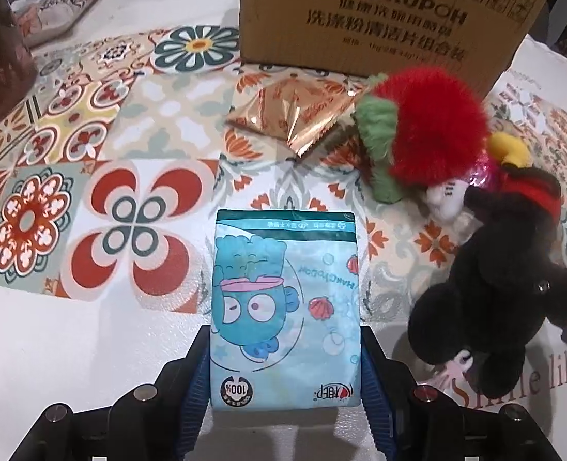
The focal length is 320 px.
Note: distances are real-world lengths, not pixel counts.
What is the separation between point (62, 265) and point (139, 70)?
0.628ft

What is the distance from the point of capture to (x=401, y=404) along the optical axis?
0.071 meters

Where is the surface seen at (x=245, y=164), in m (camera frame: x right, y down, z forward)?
(-0.024, -0.043, 0.202)

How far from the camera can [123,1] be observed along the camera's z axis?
1.111 feet

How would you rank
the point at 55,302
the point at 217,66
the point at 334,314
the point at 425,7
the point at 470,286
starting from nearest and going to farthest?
the point at 334,314 < the point at 470,286 < the point at 55,302 < the point at 425,7 < the point at 217,66

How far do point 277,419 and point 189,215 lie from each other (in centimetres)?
12.3

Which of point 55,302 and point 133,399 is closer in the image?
point 133,399

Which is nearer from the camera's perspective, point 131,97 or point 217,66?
point 131,97

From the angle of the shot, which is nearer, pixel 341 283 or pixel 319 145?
pixel 341 283

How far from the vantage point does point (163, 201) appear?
18.6cm

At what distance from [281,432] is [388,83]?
0.652ft

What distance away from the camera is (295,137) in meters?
0.175

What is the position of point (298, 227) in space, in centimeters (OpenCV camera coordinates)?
(0.5, -0.1, 11.3)

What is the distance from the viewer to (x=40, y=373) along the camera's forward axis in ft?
0.430

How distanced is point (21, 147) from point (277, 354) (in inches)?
11.05

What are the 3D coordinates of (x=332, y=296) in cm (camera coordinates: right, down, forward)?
(1.6, 2.2, 10.5)

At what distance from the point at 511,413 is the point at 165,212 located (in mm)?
192

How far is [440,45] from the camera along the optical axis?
206 millimetres

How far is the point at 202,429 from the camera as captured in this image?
5.15 inches

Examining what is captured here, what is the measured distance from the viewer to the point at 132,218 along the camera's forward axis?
17.9cm

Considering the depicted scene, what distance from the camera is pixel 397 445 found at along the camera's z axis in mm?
61

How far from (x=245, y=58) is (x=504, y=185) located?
22.2cm

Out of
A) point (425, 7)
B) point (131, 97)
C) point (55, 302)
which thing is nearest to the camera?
point (55, 302)
